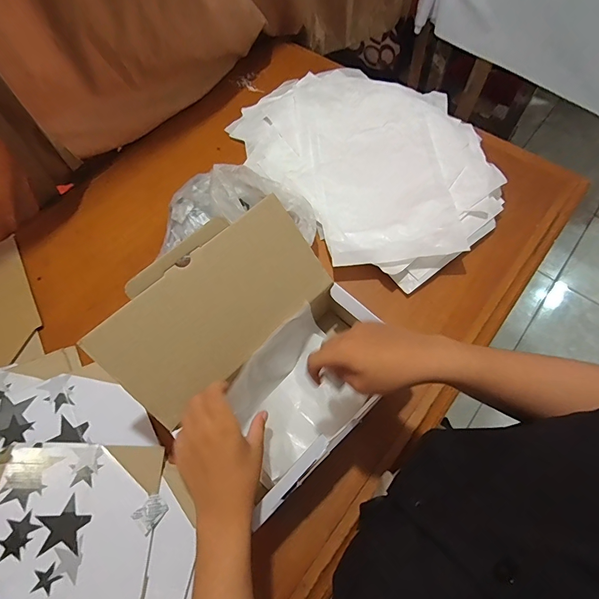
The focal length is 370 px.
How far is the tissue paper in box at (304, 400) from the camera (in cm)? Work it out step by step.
Edge pixels: (265, 476), (367, 398)
Actual size ≈ 17.3 cm
Size in the image = √((367 − 265)² + (476 − 398)²) = 128 px
Distance = focal length × actual size ÷ size in the image = 370 × 17.3 ÷ 128 = 50.0 cm
